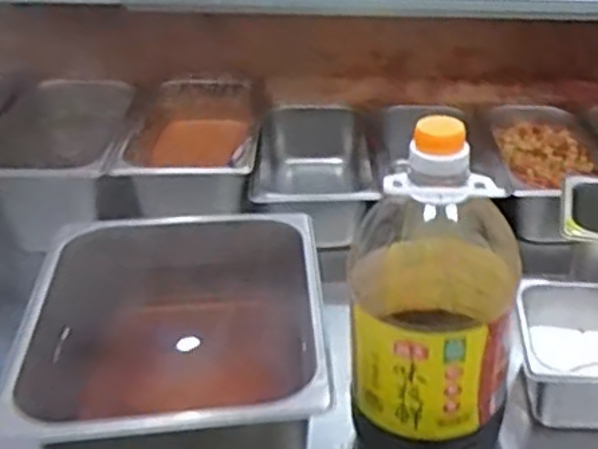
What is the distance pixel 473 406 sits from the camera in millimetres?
681

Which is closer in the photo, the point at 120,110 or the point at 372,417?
the point at 372,417

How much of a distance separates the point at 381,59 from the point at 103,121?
45.1cm

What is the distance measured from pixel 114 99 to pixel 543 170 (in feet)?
2.189

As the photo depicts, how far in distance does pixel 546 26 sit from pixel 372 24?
0.925 ft

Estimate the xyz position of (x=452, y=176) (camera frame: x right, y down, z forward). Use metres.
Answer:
(0.126, -0.040, 0.633)

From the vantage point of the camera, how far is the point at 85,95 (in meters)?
1.255

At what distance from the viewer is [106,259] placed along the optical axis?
841 millimetres

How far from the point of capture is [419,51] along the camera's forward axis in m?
1.301

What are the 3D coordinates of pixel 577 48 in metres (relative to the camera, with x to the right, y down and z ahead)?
(0.466, -0.297, 1.276)

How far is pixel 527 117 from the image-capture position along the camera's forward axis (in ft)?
4.220

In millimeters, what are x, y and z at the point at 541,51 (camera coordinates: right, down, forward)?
(405, -290, 1281)

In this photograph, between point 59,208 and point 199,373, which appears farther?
point 59,208

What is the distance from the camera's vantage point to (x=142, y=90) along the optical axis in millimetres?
1283

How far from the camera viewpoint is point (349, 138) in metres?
1.340

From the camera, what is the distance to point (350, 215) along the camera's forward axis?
1.096 meters

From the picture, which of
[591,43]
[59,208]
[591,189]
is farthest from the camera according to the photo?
[591,43]

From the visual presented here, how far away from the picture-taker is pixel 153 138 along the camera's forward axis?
48.82 inches

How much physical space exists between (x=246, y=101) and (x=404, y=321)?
26.91 inches

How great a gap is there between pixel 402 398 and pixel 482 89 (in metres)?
0.791

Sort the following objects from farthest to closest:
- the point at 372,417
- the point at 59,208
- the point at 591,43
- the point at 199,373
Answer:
1. the point at 591,43
2. the point at 59,208
3. the point at 199,373
4. the point at 372,417

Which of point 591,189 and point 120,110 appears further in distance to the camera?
point 120,110

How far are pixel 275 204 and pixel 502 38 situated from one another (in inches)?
19.44
